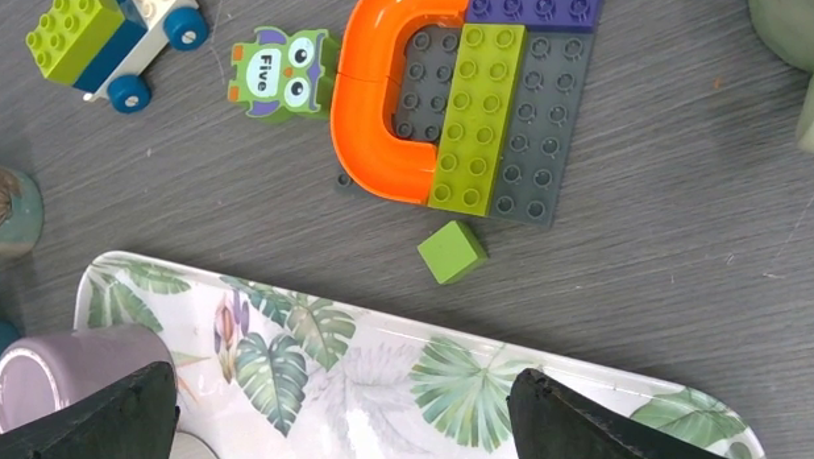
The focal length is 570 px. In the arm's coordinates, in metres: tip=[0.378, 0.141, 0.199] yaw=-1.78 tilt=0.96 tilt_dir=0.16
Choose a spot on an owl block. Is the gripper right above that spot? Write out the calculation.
Owl block: pixel (283, 63)
Going straight down, the gripper lands at: (489, 344)
Error right in the picture ≈ -0.123 m
Error up in the picture ≈ 0.166 m
Picture right, in the arm's axes = (cos(yaw), sin(yaw)) = (cos(-1.78), sin(-1.78)) = (-0.208, -0.978)
Picture up, in the arm's axes = (-sin(yaw), cos(yaw)) = (0.978, -0.208)
Move = error right × picture right + error up × picture up = -0.123 × (-0.208, -0.978) + 0.166 × (0.978, -0.208) = (0.188, 0.086) m
Target = tip + move = (0.378, 0.141) + (0.188, 0.086) = (0.566, 0.227) m
Length of the move = √(0.188² + 0.086²) = 0.207 m
Lined up (within 0.02 m)? 0.207 ≥ 0.02, so no
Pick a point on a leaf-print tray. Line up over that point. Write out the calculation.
Leaf-print tray: pixel (341, 400)
Going straight down, the gripper lands at: (489, 344)
Error right in the picture ≈ -0.094 m
Error up in the picture ≈ -0.038 m
Picture right, in the arm's axes = (cos(yaw), sin(yaw)) = (cos(-1.78), sin(-1.78)) = (-0.208, -0.978)
Picture up, in the arm's axes = (-sin(yaw), cos(yaw)) = (0.978, -0.208)
Move = error right × picture right + error up × picture up = -0.094 × (-0.208, -0.978) + (-0.038) × (0.978, -0.208) = (-0.018, 0.100) m
Target = tip + move = (0.378, 0.141) + (-0.018, 0.100) = (0.360, 0.241) m
Length of the move = √((-0.018)² + 0.100²) = 0.102 m
Lined up to begin with (within 0.02 m)? 0.102 ≥ 0.02, so no
